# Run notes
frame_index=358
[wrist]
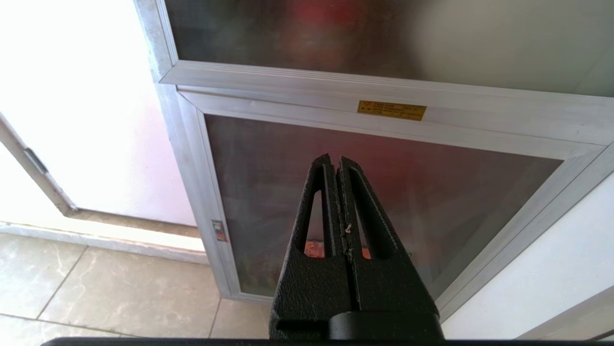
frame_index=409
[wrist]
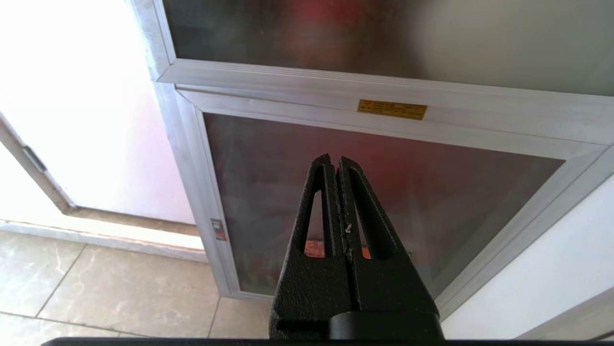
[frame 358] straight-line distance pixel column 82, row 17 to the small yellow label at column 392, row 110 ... 25.2 in
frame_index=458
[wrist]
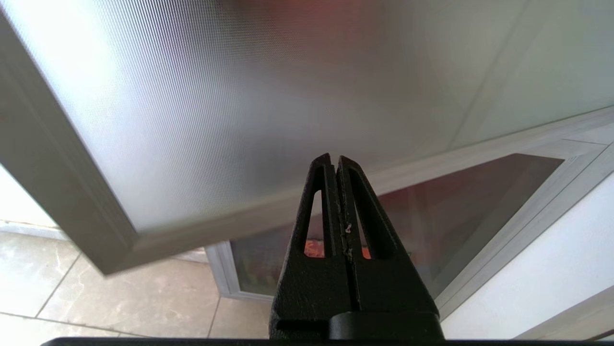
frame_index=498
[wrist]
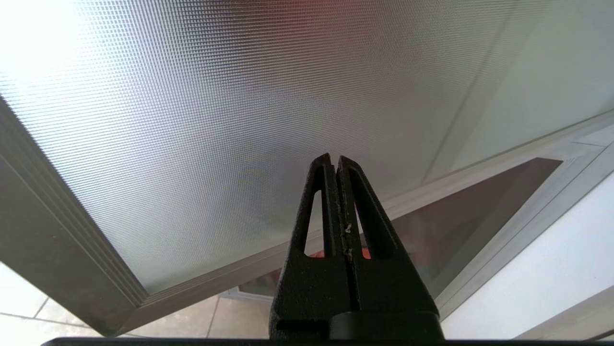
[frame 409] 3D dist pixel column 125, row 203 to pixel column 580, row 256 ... 48.0 in
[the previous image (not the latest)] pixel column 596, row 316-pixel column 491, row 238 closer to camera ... Pixel column 596, row 316
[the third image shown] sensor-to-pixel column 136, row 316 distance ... 42.1 in
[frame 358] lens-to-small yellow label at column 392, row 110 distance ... 16.6 in
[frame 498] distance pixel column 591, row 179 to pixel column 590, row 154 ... 2.1 in
